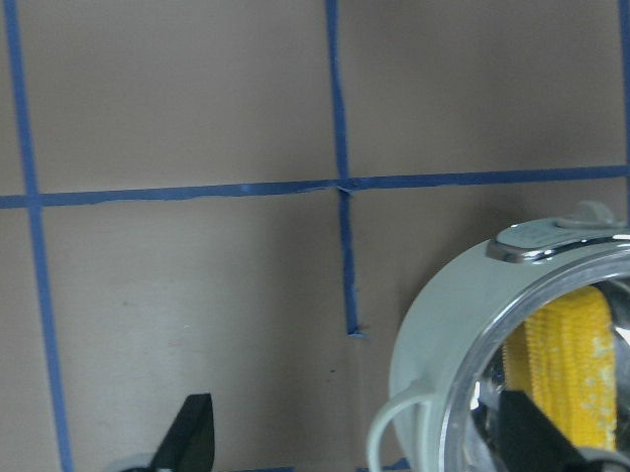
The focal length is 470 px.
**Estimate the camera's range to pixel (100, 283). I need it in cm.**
approximately 39.8 cm

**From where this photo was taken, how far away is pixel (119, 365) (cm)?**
approximately 40.4 cm

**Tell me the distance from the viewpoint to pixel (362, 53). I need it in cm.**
approximately 38.6 cm

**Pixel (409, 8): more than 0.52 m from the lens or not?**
no

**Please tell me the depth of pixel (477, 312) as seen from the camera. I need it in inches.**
approximately 11.3 in

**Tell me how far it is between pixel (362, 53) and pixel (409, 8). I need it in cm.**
approximately 5.3 cm

